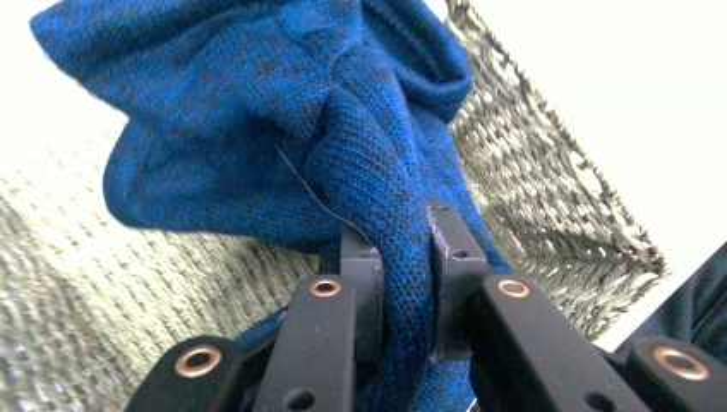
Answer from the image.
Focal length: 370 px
Q1. is the surface at (312,313) closer than 3 centimetres to the camera
Reply YES or NO.
A1. NO

Q2. Is the surface at (468,345) in front of the surface at (83,217), as seen from the camera? Reply YES or NO.
A2. YES

Q3. Pick the farther one: the surface at (410,229) or the surface at (594,74).
A3. the surface at (594,74)

Q4. How much more distant from the viewpoint is the surface at (657,246) than the surface at (535,299)? Roughly is fine. Spell it out.
A4. eight centimetres

Q5. What's the straight distance from the surface at (535,299) over to the surface at (594,74)? Roughly is fine. Spell it out.
A5. twenty-nine centimetres

Q6. how far away is the surface at (657,246) from the surface at (410,229)
Roughly is fine. Spell it out.
A6. thirteen centimetres

